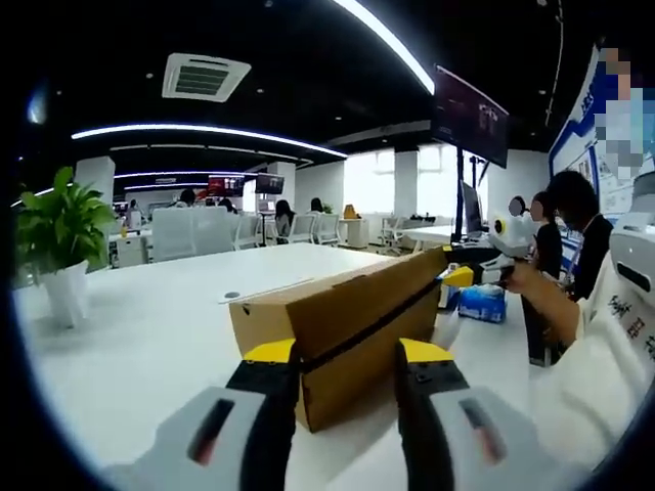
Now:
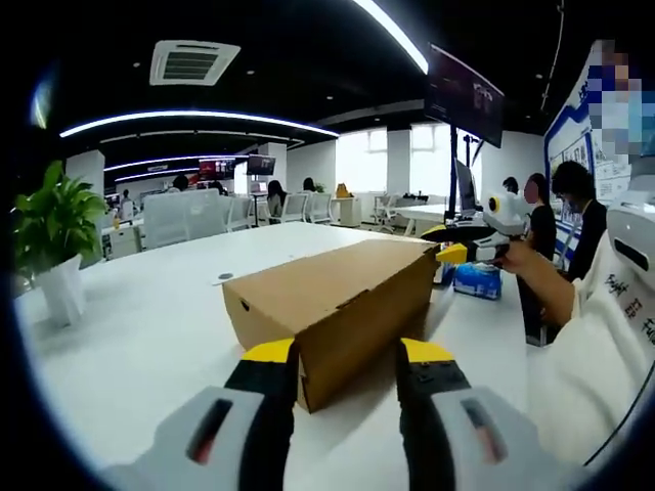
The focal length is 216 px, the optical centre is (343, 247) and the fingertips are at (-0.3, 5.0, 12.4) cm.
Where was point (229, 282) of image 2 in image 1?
[235, 300]
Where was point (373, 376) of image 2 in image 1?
[375, 400]
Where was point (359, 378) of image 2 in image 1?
[361, 401]
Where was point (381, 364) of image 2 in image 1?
[383, 387]
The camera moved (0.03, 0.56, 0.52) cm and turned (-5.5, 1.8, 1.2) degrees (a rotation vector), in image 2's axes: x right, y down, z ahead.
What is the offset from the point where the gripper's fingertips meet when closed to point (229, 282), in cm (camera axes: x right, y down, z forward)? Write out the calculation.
Same point in image 1: (235, 300)
Lens distortion: too large to triangulate
Depth ≈ 21.7 cm
Right of the camera ≈ -12.8 cm
Down from the camera ≈ 3.9 cm
Offset = (right, down, depth) − fingertips = (-12.8, 3.9, 21.7) − (-0.3, 5.0, 12.4) = (-12.5, -1.1, 9.3) cm
If I closed now, would that point be between the fingertips? no
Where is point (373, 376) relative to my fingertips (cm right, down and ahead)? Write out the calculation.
Same point in image 1: (375, 400)
Lens distortion: too large to triangulate
Depth ≈ 20.7 cm
Right of the camera ≈ 3.3 cm
Down from the camera ≈ 14.4 cm
Offset = (right, down, depth) − fingertips = (3.3, 14.4, 20.7) − (-0.3, 5.0, 12.4) = (3.6, 9.4, 8.3) cm
If I closed now, would that point be between the fingertips? no
